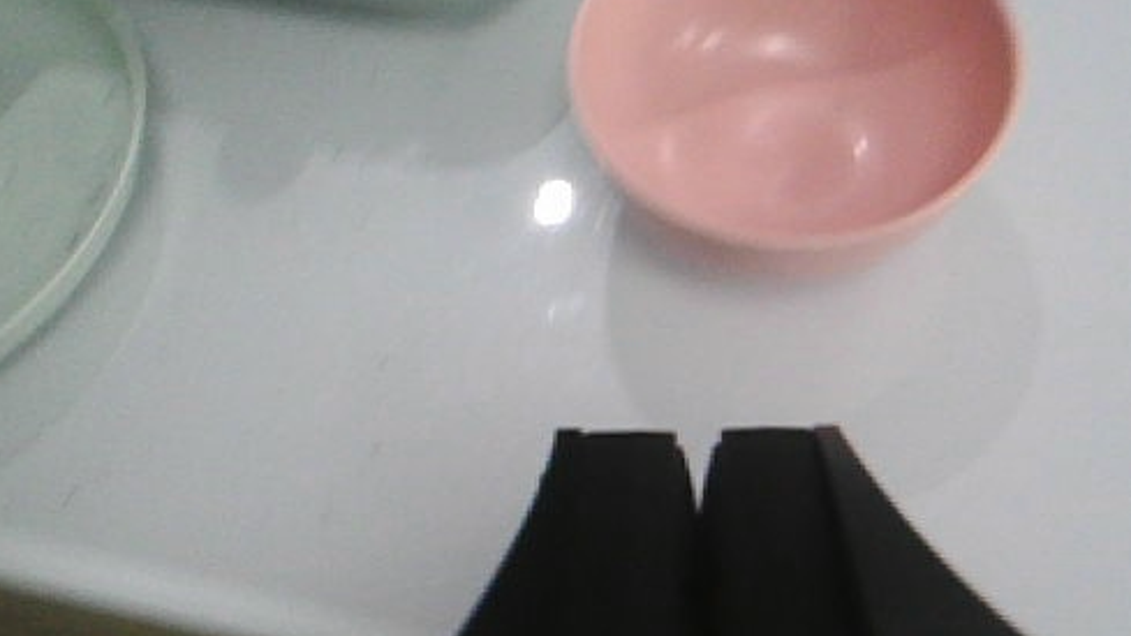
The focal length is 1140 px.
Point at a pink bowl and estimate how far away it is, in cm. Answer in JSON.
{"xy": [794, 61], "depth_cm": 39.0}
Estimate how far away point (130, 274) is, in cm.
37.0
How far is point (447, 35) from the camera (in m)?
0.423
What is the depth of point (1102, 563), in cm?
31.7
